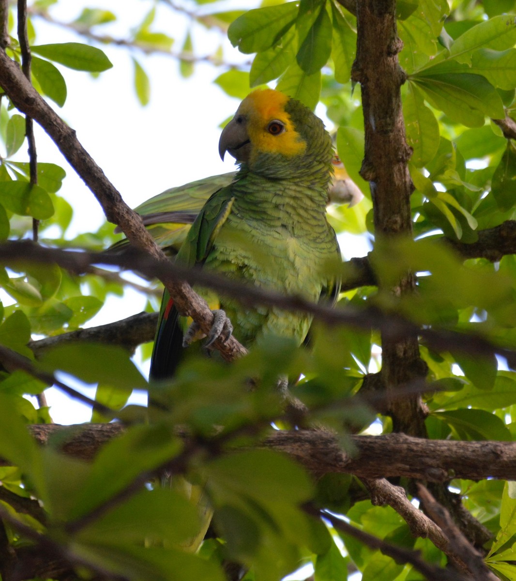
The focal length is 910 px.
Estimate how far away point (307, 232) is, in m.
0.55
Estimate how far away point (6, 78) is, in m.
0.41
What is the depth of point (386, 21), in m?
0.44
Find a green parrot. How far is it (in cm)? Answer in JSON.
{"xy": [261, 226], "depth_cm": 53.9}
